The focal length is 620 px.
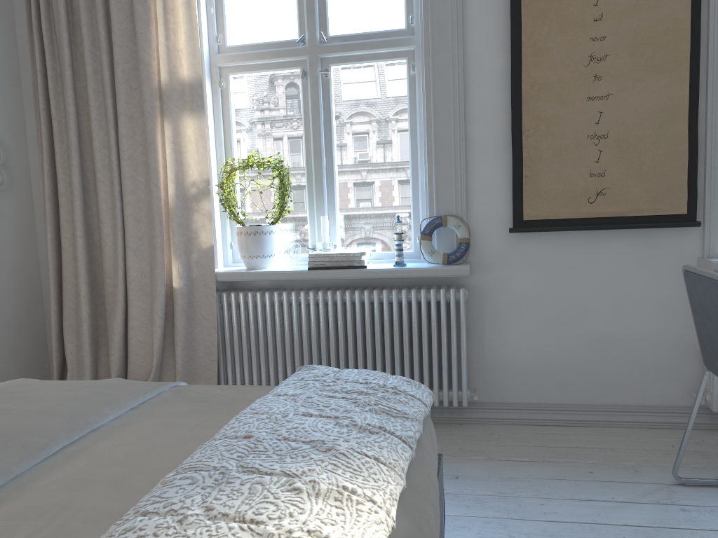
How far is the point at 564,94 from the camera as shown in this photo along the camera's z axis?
267cm

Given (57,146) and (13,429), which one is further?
(57,146)

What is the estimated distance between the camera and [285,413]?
50.4 inches

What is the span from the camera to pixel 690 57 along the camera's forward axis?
2.57 meters

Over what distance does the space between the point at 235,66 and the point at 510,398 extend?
2095 mm

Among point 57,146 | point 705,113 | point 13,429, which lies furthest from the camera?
point 57,146

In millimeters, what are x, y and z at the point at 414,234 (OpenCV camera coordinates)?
(267, -223, 3011)

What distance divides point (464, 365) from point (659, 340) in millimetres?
868

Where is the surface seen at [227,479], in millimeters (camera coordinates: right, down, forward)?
(-204, 309, 962)

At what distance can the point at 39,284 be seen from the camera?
10.9 ft

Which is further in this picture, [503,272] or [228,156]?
[228,156]

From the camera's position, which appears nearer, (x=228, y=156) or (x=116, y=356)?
(x=116, y=356)

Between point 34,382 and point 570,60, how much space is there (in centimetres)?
238

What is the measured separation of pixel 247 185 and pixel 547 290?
1555 mm

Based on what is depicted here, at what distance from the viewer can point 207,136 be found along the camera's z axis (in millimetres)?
3053

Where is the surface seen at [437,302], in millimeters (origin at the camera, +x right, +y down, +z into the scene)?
(372, 106, 2930)

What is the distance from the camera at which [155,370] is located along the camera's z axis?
2.88 metres

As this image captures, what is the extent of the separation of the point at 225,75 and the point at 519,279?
175cm

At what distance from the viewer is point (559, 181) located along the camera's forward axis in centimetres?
273

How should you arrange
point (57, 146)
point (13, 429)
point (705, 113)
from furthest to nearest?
1. point (57, 146)
2. point (705, 113)
3. point (13, 429)

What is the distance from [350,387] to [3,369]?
234 centimetres

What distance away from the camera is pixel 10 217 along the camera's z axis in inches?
123

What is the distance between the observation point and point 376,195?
3049 millimetres
